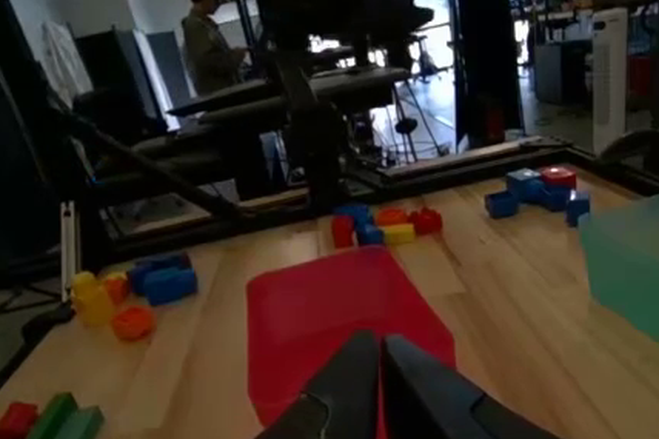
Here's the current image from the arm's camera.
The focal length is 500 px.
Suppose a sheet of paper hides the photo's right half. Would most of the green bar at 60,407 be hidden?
No.
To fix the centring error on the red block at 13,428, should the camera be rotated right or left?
Left.
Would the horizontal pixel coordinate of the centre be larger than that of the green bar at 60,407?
Yes.
